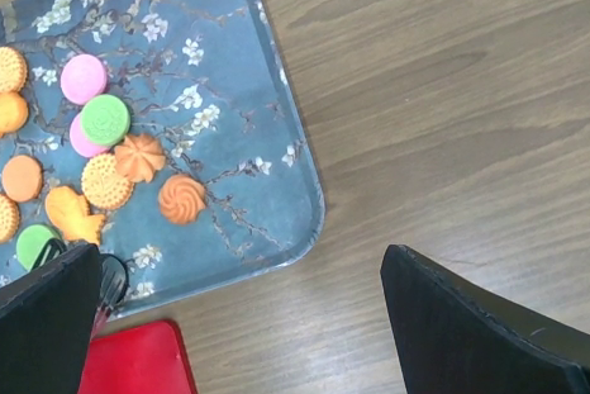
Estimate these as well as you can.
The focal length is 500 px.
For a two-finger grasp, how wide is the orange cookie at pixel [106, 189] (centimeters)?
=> Around 3.5cm, I'd say.
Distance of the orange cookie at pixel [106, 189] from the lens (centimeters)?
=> 42.3cm.
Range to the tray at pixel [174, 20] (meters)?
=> 0.423m, roughly.
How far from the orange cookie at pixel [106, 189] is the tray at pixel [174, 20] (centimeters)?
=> They're about 15.6cm apart.
